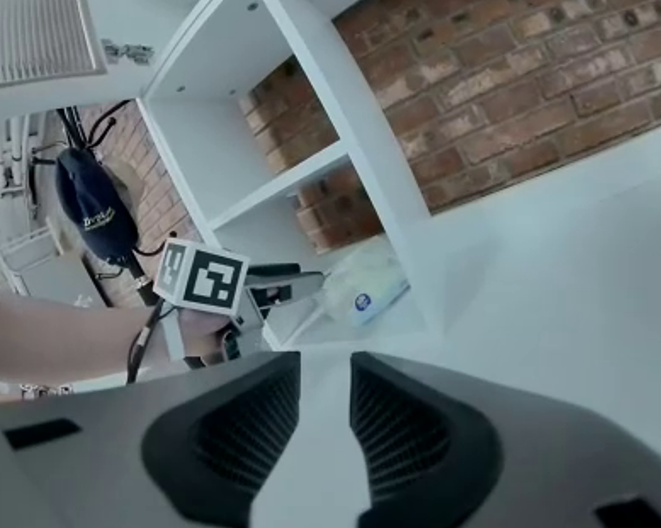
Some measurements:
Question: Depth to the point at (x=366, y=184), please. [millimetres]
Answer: 250

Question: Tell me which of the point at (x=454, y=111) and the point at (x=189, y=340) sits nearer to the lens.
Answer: point at (x=189, y=340)

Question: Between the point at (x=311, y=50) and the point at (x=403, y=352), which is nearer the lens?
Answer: point at (x=311, y=50)

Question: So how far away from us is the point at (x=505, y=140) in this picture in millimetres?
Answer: 399

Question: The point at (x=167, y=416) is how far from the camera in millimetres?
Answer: 58

